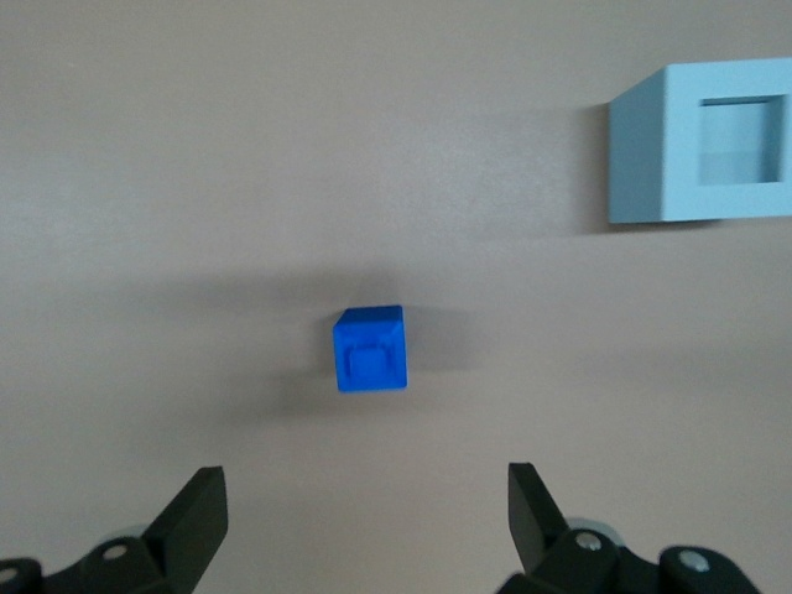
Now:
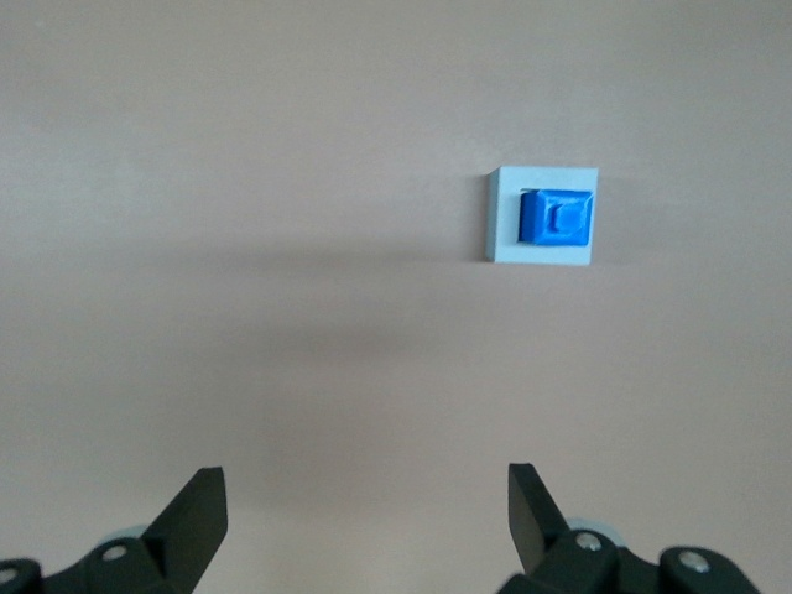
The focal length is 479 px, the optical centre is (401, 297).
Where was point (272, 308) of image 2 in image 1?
[291, 328]
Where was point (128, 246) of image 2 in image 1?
[63, 250]
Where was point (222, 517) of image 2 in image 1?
on the gripper
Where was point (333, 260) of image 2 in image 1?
[380, 249]
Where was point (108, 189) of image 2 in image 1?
[25, 164]
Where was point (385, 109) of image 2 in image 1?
[447, 16]
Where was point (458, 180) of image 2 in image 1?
[561, 116]
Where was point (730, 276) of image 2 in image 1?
out of view
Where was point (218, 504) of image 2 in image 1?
on the gripper
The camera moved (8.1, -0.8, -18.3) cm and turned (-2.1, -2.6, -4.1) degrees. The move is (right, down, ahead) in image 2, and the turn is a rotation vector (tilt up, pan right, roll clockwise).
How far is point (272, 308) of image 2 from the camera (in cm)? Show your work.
Match in image 1: (291, 328)
Lens distortion: small
Without the rotation = (291, 328) rotated by (2.1, 2.6, 4.1) degrees = (313, 303)
Shift in x = 313 - 272 = 41 px
Pixels from centre = 313 - 401 = -88 px
Depth = (focal length * move right - pixels from centre * move ahead) / shift = (479 * 8.1 - (-88) * (-18.3)) / 41 = (3879.9 - 1610.4) / 41 = 2269.5 / 41 = 55.4 cm
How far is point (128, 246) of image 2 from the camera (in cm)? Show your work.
Match in image 1: (63, 250)
Lens distortion: small
Without the rotation = (63, 250) rotated by (2.1, 2.6, 4.1) degrees = (98, 211)
Shift in y = 211 - 246 = -35 px
Pixels from centre = 211 - 297 = -86 px
Depth = (focal length * move down - pixels from centre * move ahead) / shift = (479 * (-0.8) - (-86) * (-18.3)) / (-35) = (-383.2 - 1573.8) / (-35) = -1957 / (-35) = 55.9 cm
